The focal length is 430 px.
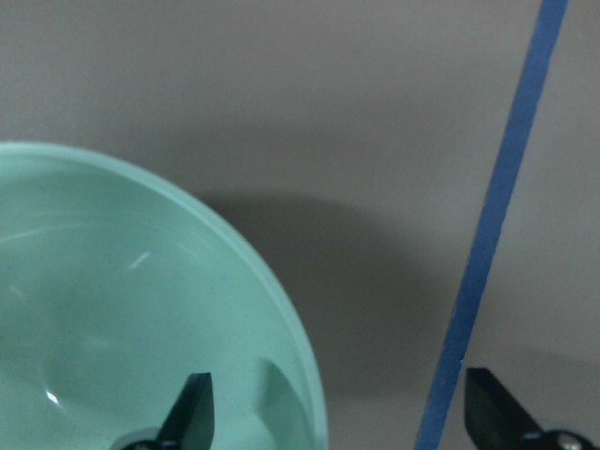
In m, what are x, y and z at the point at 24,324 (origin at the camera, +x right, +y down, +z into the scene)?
(-0.111, 0.040, 0.172)

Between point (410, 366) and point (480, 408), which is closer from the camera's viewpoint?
point (480, 408)

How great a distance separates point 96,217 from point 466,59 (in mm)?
156

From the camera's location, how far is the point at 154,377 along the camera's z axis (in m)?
0.176

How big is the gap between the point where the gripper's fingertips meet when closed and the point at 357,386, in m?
0.023

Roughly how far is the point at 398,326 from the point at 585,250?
0.263ft

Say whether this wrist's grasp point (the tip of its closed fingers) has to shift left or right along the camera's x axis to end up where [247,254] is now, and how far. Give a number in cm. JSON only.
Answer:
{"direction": "left", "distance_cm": 3.4}

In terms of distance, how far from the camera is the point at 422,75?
16.7cm

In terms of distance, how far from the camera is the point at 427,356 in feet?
0.584

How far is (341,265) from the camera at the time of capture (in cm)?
17.5

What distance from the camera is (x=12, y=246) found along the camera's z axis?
0.167 m

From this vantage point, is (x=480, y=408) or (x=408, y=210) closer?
(x=480, y=408)

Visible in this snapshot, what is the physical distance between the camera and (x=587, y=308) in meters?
0.175

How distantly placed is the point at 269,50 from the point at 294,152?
0.040m

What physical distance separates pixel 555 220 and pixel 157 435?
16.0 cm

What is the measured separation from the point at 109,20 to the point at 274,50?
0.064 m

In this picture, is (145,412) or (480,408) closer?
(480,408)

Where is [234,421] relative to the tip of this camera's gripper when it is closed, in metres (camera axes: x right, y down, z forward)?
(-0.040, 0.022, 0.016)

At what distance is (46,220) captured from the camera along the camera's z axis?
6.57 inches

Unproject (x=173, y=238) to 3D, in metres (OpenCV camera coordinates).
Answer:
(-0.051, 0.006, 0.171)

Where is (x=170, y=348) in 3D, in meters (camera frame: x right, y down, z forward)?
(-0.054, 0.050, 0.175)

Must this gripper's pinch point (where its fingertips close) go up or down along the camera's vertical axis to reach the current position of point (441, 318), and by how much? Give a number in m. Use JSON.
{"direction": "up", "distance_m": 0.020}

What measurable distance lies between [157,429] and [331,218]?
112mm

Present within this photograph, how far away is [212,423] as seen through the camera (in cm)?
14.5

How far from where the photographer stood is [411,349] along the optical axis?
0.178 meters
